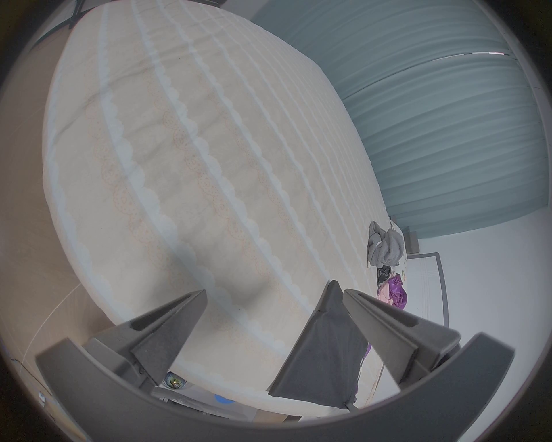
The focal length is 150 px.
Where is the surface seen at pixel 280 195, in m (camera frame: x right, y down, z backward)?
(0.008, -0.037, -0.218)

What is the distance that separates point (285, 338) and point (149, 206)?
0.746 ft

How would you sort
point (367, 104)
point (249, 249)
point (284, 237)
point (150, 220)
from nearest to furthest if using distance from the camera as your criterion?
point (150, 220) → point (249, 249) → point (284, 237) → point (367, 104)

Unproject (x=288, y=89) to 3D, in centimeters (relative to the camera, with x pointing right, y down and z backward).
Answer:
(3.5, -34.6, -31.4)

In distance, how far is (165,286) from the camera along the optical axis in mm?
103

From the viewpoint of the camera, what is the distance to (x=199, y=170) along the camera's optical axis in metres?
0.142

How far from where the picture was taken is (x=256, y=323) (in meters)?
0.153

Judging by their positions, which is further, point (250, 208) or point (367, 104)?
point (367, 104)

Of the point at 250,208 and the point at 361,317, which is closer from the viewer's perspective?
the point at 361,317

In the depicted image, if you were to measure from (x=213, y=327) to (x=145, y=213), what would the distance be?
12.2 centimetres

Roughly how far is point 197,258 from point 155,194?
7.0cm

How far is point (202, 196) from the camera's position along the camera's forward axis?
140 mm

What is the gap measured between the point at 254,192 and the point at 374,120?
5.092 feet

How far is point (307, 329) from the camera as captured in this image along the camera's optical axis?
19.8cm

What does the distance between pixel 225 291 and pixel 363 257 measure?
449 mm

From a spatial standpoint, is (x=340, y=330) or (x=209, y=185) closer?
(x=209, y=185)

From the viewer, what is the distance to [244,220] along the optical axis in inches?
6.68

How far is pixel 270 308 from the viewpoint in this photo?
6.72 inches

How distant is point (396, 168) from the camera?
1152mm

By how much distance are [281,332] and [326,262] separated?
0.152 meters

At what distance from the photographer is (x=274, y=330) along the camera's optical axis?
168 mm

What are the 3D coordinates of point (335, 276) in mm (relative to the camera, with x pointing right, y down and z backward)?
(127, 116, -291)

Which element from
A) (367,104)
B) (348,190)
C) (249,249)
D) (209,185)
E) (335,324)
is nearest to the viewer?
(209,185)
